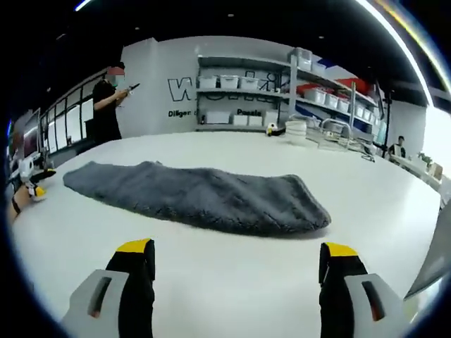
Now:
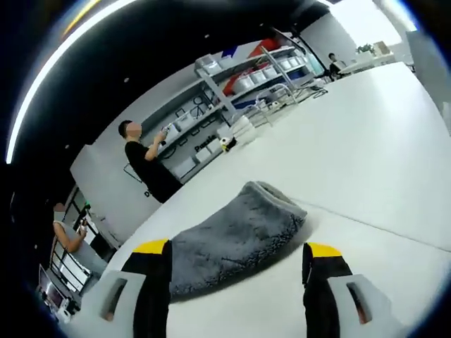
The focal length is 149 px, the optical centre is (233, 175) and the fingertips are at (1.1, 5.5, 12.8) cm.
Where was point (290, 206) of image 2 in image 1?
[324, 211]
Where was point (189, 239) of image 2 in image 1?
[225, 179]
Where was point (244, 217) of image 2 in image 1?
[286, 195]
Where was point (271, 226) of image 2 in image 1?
[308, 214]
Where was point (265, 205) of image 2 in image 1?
[305, 198]
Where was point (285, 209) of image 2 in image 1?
[321, 210]
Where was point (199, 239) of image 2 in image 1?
[237, 185]
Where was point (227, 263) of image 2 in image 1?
[268, 217]
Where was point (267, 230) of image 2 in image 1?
[304, 215]
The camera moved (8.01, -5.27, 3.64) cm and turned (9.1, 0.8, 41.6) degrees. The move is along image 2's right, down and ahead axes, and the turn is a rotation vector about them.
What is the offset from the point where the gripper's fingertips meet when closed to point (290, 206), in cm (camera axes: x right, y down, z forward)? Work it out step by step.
Same point in image 1: (324, 211)
Lens distortion: too large to triangulate
Estimated depth: about 14.1 cm
Right of the camera: about 5.7 cm
Down from the camera: about 3.1 cm
Offset = (right, down, depth) - fingertips = (5.7, 3.1, 14.1) - (1.1, 5.5, 12.8) = (4.6, -2.4, 1.3) cm
Between the fingers? no
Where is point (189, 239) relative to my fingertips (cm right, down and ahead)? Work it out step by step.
Same point in image 1: (225, 179)
Lens distortion: too large to triangulate
Estimated depth: about 22.5 cm
Right of the camera: about -7.5 cm
Down from the camera: about 10.7 cm
Offset = (right, down, depth) - fingertips = (-7.5, 10.7, 22.5) - (1.1, 5.5, 12.8) = (-8.6, 5.2, 9.7) cm
Between the fingers? no
